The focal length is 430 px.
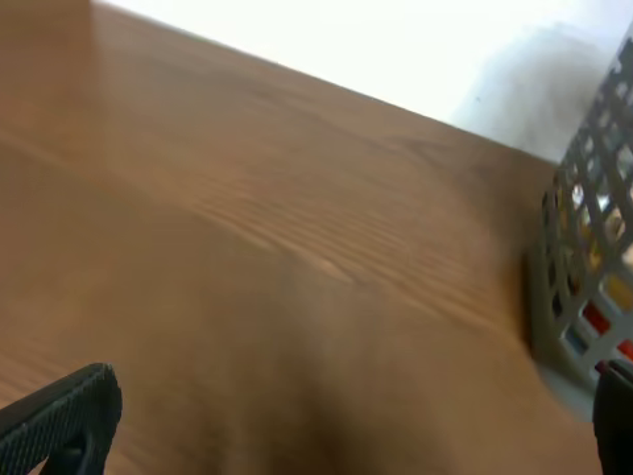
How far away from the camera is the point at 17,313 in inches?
9.88

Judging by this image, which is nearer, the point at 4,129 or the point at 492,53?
the point at 4,129

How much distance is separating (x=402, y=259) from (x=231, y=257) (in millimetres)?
142

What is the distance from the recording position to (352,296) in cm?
31.7

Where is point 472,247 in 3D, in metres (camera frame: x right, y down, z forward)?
(0.145, 0.009, 0.394)

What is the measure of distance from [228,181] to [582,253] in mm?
281

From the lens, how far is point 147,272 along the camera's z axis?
29.3cm

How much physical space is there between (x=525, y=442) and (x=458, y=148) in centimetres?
37.6

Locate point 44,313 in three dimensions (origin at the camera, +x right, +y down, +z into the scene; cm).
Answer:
(-16.2, 4.5, 25.4)

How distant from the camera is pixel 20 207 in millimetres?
312

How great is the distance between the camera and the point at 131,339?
254 mm

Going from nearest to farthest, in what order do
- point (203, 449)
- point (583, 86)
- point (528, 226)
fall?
point (203, 449)
point (528, 226)
point (583, 86)

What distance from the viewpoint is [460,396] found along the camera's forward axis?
0.273 metres

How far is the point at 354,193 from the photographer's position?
418 millimetres

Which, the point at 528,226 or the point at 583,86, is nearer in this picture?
the point at 528,226

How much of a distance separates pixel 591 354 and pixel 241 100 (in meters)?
0.434

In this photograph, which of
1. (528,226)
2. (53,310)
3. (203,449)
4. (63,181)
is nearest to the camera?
(203,449)

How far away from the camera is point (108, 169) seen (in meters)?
0.366

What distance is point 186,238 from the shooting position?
32.6cm

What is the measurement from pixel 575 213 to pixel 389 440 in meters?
0.190

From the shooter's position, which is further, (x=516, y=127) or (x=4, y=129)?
(x=516, y=127)

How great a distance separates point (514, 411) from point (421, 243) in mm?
156

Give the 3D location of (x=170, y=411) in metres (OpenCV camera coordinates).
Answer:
(-0.078, 0.093, 0.228)
